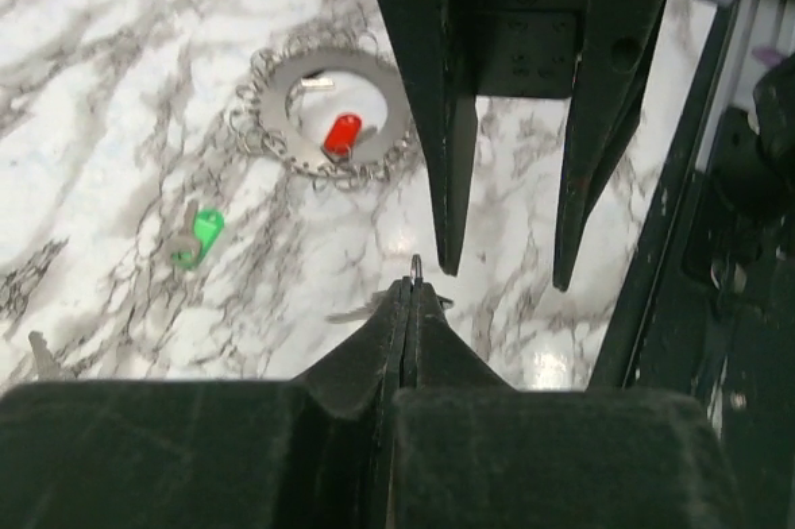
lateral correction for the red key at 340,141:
left
